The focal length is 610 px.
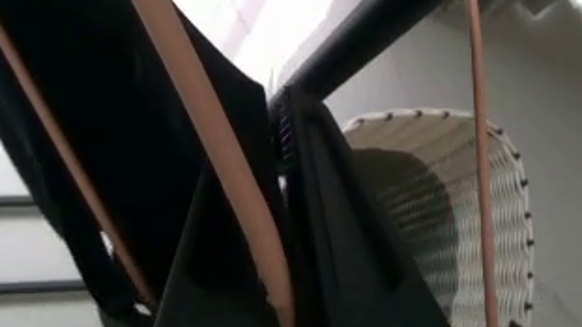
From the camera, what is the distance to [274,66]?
1.26 m

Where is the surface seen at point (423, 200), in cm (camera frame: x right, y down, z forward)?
(20.9, 5.7, 100.8)

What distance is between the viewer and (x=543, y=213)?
138.8 cm

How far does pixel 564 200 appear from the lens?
1409mm

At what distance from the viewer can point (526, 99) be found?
4.713 feet

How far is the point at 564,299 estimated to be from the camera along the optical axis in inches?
53.58

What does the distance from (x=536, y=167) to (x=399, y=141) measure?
2.105 ft

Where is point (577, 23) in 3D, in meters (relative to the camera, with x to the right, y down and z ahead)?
(0.685, -0.343, 1.519)

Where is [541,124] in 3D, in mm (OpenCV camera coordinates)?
(561, -93, 1434)

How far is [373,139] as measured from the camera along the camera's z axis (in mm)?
875

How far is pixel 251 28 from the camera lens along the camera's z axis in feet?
4.12

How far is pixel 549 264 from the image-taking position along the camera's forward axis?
136.5cm

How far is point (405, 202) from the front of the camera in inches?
41.05
